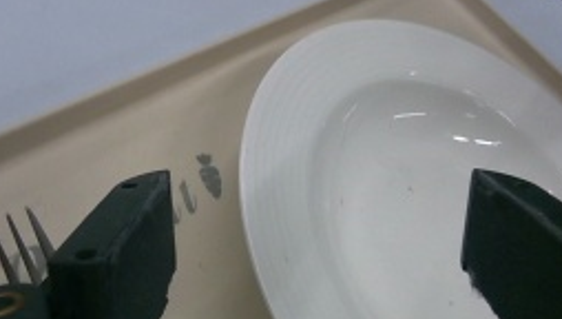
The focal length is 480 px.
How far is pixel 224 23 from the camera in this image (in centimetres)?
25.2

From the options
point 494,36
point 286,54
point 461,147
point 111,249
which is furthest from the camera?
point 494,36

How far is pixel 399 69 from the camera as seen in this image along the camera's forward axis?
23.1 centimetres

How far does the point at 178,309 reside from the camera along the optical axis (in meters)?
0.163

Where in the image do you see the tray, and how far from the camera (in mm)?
(144,125), 196 mm

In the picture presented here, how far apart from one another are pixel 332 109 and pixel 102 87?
0.097 metres

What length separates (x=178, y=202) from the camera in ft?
0.602

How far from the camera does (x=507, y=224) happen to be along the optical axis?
3.49 inches

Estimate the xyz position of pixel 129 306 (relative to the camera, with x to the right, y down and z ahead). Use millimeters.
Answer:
(-24, 23, 74)

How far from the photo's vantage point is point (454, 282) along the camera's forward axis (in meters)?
0.214

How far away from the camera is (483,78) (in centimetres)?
24.7

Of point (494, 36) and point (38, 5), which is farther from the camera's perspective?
point (494, 36)

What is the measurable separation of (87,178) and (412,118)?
0.158 meters

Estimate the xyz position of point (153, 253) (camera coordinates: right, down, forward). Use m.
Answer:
(-0.023, 0.017, 0.086)

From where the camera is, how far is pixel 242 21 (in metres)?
0.257

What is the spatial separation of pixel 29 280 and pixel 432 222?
0.170 meters

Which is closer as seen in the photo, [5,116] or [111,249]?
[111,249]
